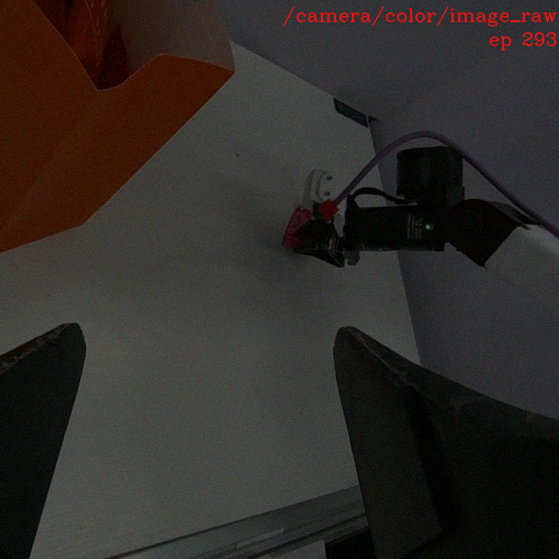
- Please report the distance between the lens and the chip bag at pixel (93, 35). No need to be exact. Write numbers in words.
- twenty-nine centimetres
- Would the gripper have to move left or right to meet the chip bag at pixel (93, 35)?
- left
